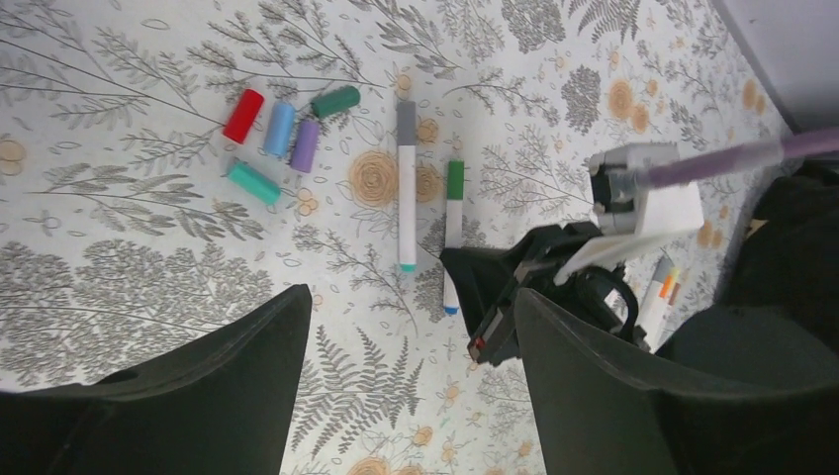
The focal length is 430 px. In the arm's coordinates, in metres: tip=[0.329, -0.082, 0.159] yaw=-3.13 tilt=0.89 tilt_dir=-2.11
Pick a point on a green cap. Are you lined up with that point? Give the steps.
Green cap: pixel (455, 165)
Spot straight below the gripper: (290, 240)
Error right in the image ≈ 0.125 m
Error up in the image ≈ 0.050 m
Image right, in the arm's axes = (cos(yaw), sin(yaw)) = (cos(-3.13), sin(-3.13)) = (-1.000, -0.012)
Image up, in the arm's axes = (-sin(yaw), cos(yaw)) = (0.012, -1.000)
Move = error right × image right + error up × image up = 0.125 × (-1.000, -0.012) + 0.050 × (0.012, -1.000) = (-0.124, -0.052) m
Goal = tip + move = (0.329, -0.082) + (-0.124, -0.052) = (0.205, -0.134) m
Distance to move = √((-0.124)² + (-0.052)²) = 0.134 m
Lined up (within 0.02 m)? 0.134 ≥ 0.02, so no
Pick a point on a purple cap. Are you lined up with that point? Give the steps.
Purple cap: pixel (310, 129)
Spot straight below the gripper: (290, 240)
Error right in the image ≈ 0.012 m
Error up in the image ≈ 0.070 m
Image right, in the arm's axes = (cos(yaw), sin(yaw)) = (cos(-3.13), sin(-3.13)) = (-1.000, -0.012)
Image up, in the arm's axes = (-sin(yaw), cos(yaw)) = (0.012, -1.000)
Move = error right × image right + error up × image up = 0.012 × (-1.000, -0.012) + 0.070 × (0.012, -1.000) = (-0.011, -0.070) m
Goal = tip + move = (0.329, -0.082) + (-0.011, -0.070) = (0.318, -0.152) m
Distance to move = √((-0.011)² + (-0.070)²) = 0.071 m
Lined up (within 0.02 m)? 0.071 ≥ 0.02, so no
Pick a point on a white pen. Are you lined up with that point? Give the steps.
White pen: pixel (406, 108)
Spot straight below the gripper: (290, 240)
Error right in the image ≈ 0.083 m
Error up in the image ≈ 0.089 m
Image right, in the arm's axes = (cos(yaw), sin(yaw)) = (cos(-3.13), sin(-3.13)) = (-1.000, -0.012)
Image up, in the arm's axes = (-sin(yaw), cos(yaw)) = (0.012, -1.000)
Move = error right × image right + error up × image up = 0.083 × (-1.000, -0.012) + 0.089 × (0.012, -1.000) = (-0.082, -0.090) m
Goal = tip + move = (0.329, -0.082) + (-0.082, -0.090) = (0.247, -0.172) m
Distance to move = √((-0.082)² + (-0.090)²) = 0.122 m
Lined up (within 0.02 m)? 0.122 ≥ 0.02, so no
